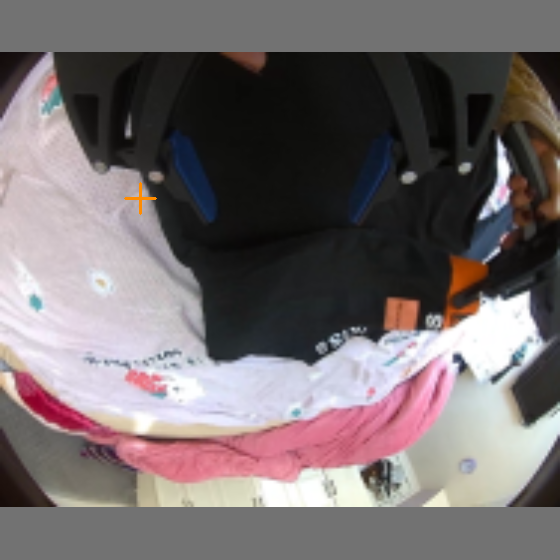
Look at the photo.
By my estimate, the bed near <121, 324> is 8.1 inches from the camera.
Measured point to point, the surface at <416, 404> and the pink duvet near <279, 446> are 24.9 inches apart.
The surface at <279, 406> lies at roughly 19.2 inches from the camera.
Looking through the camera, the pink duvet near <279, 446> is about 28.8 inches away.
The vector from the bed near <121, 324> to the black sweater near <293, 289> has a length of 8.4 inches.
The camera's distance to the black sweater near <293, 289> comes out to 8.9 inches.
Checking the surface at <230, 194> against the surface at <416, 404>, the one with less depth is the surface at <230, 194>.
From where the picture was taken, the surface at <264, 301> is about 8.9 inches away.
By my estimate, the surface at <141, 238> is 5.9 inches from the camera.
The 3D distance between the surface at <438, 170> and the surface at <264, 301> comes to 9.6 inches.
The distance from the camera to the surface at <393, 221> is 7.9 inches.
